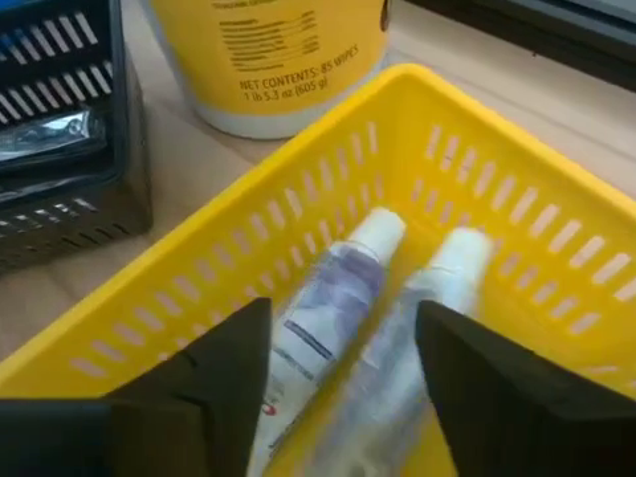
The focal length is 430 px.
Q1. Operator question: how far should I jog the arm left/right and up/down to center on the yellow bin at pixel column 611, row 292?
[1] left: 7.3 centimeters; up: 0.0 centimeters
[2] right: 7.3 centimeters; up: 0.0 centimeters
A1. [2]

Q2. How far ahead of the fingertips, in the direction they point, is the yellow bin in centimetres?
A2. 1.2 centimeters

